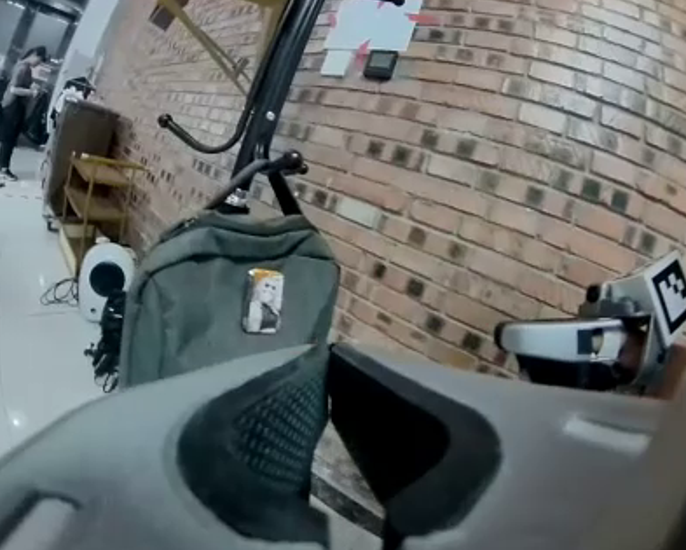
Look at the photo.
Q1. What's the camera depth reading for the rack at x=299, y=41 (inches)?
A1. About 10.8 in.

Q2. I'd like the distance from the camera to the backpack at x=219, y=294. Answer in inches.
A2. About 10.4 in.

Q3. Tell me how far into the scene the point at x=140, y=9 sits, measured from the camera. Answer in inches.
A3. About 57.7 in.

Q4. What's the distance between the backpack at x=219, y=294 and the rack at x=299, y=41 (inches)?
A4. About 13.9 in.

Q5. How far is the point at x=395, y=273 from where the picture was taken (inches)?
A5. About 26.7 in.

